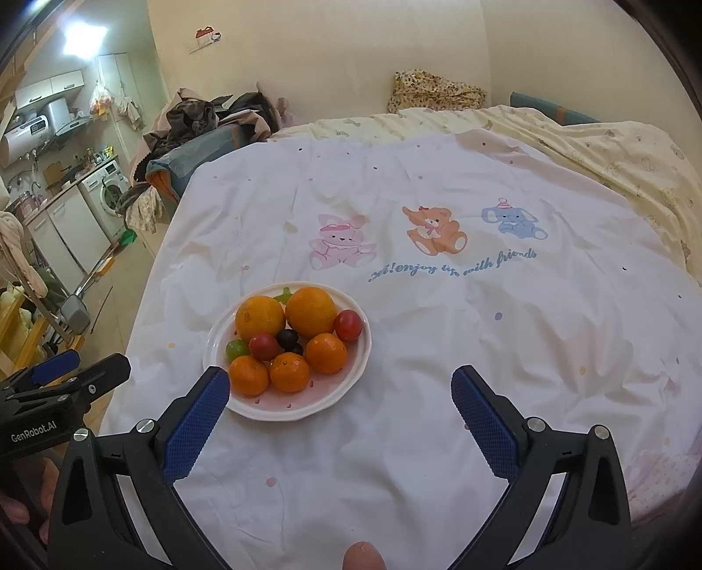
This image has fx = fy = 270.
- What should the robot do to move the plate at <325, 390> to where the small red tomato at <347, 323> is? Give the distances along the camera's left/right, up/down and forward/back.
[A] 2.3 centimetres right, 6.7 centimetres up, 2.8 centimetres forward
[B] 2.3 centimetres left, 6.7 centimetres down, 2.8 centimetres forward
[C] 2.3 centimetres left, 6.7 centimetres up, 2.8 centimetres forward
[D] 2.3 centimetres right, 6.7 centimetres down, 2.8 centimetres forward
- A
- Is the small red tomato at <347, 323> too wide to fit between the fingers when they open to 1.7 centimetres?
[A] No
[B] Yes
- B
